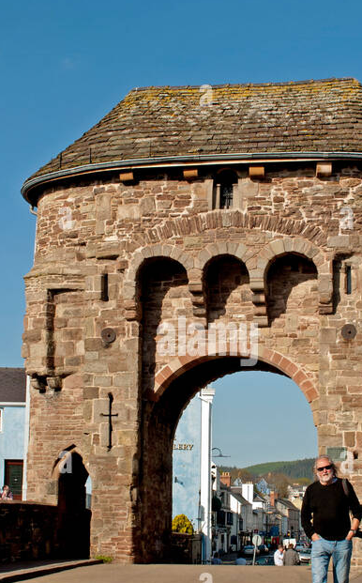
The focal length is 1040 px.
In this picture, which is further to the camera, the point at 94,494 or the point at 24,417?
the point at 24,417

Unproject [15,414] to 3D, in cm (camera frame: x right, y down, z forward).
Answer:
(-815, 605, 5114)

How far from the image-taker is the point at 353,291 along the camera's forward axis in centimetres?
2094

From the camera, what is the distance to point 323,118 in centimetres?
2227

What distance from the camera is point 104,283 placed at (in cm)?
2212

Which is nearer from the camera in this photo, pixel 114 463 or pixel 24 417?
pixel 114 463

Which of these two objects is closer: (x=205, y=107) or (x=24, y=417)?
(x=205, y=107)

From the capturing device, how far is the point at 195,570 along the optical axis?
18697 mm

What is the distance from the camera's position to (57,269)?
73.8 feet

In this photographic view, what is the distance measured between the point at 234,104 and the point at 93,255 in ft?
15.2

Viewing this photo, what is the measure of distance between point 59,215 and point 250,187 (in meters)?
4.37

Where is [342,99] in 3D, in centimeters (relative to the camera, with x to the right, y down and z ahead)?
(354, -418, 2310)

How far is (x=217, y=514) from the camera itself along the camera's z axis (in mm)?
65269

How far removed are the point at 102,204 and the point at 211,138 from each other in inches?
106

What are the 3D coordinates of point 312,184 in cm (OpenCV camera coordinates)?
(267, -216, 2131)

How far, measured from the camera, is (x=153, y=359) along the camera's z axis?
2195 centimetres

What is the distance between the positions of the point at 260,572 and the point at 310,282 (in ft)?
20.3

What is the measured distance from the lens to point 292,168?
70.3 ft

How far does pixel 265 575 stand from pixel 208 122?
9.91 meters

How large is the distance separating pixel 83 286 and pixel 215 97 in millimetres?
5305

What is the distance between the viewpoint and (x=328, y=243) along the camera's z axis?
68.7 ft
